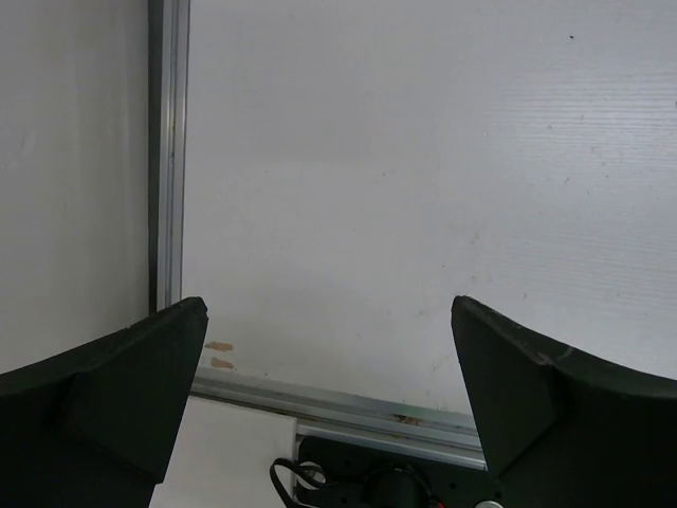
Prompt: Depth estimate for pixel (461,420), please. Give it in inches.
Response: 14.8

Prompt: how about pixel (205,74), is it farther than 9 inches from the camera
Response: yep

Prompt: How far does the camera sit from pixel (40,108)? Give it in inches.
Response: 13.5

Prompt: Give me the depth of pixel (353,456). Give it in inches.
Response: 15.8

Prompt: Say how much deeper pixel (166,209) sits than pixel (49,128). Give it in inches.
Response: 3.8

Prompt: Compute the depth of pixel (257,486) in camera coordinates. Give it in inches.
Response: 16.8

